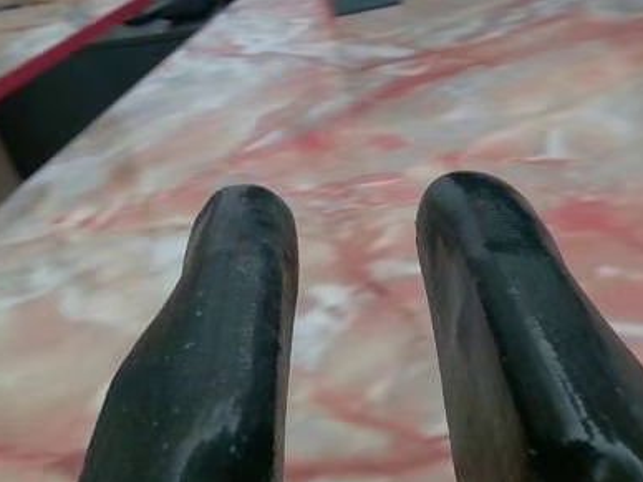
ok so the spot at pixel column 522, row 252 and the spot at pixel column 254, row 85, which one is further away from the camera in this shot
spot at pixel column 254, row 85

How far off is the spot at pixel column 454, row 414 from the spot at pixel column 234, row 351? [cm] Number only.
3.6

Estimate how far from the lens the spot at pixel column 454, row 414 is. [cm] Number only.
8.8

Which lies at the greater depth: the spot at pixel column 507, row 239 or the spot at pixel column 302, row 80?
spot at pixel column 302, row 80

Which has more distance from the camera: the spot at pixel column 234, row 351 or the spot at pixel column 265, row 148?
spot at pixel column 265, row 148

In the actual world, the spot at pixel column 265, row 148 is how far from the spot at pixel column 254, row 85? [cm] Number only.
12.2

